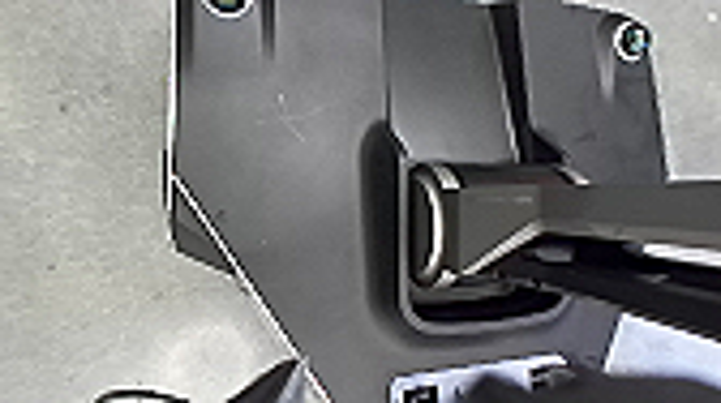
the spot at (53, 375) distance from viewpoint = 63.6 centimetres
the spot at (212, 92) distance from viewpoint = 39.3 centimetres
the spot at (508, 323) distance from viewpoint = 41.7 centimetres
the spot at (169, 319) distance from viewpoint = 67.6 centimetres
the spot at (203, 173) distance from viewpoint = 38.3 centimetres
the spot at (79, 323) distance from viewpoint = 64.2 centimetres
